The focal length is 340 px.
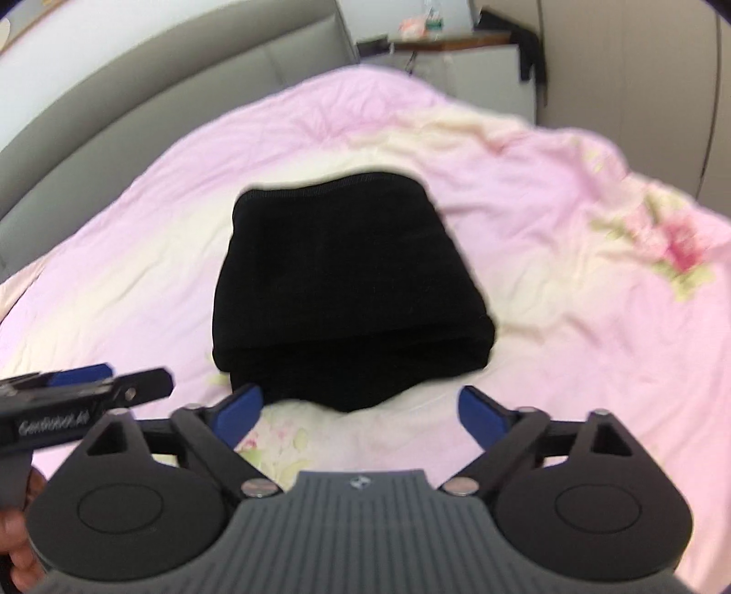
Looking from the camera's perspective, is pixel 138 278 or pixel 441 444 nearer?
pixel 441 444

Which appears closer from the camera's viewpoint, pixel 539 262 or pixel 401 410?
pixel 401 410

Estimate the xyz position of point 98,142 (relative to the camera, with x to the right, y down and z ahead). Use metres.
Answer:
(-0.930, -0.573, 0.798)

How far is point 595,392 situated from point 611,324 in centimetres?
7.7

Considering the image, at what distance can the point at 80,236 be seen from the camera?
677 millimetres

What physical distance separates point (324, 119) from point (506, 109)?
0.98m

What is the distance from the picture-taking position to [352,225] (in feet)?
1.18

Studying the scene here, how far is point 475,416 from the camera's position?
108 millimetres

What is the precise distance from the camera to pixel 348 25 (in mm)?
1087

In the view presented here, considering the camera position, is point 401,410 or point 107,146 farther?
point 107,146

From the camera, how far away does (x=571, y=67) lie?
1.00 m

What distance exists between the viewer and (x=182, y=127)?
902mm

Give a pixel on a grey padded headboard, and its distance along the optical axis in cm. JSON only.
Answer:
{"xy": [229, 69], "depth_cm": 88.5}

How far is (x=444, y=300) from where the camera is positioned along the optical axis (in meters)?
0.29

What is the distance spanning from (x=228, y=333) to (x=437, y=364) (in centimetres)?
19.0

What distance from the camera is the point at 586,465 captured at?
0.06 metres

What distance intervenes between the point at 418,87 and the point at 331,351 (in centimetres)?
80.2

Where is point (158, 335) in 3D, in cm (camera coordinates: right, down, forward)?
(-27.8, 3.7, 39.3)
